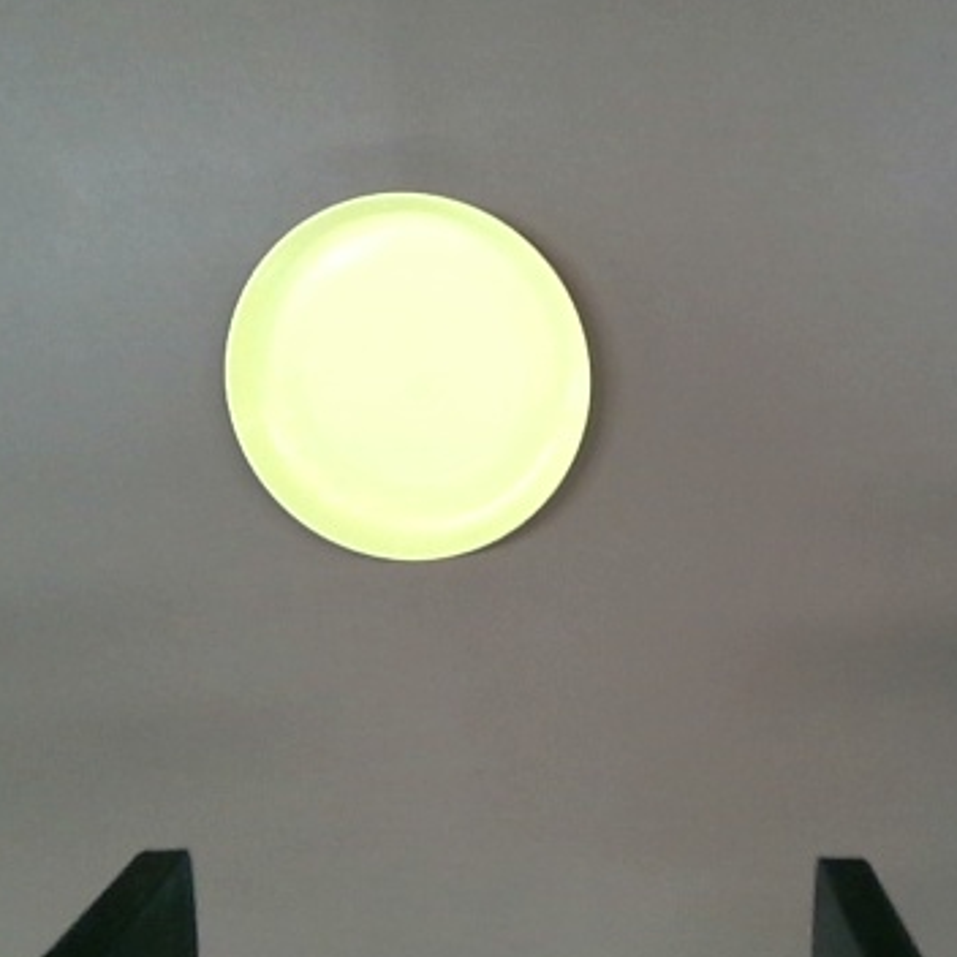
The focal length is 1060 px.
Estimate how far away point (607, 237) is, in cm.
53.3
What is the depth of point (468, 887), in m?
0.607
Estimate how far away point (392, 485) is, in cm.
55.7
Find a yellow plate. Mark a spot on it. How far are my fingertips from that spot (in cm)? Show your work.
Where the fingertips would meet: pixel (516, 884), depth ≈ 16.4 cm
Yellow plate: pixel (406, 373), depth ≈ 54.5 cm
Forward = object depth - fingertip depth = 54.5 - 16.4 = 38.1 cm
Right of the fingertips ≈ -8.2 cm
Down from the fingertips ≈ -12.6 cm
Total distance = √(forward² + right² + down²) = √(38.1² + (-8.2)² + (-12.6)²) = 41.0 cm
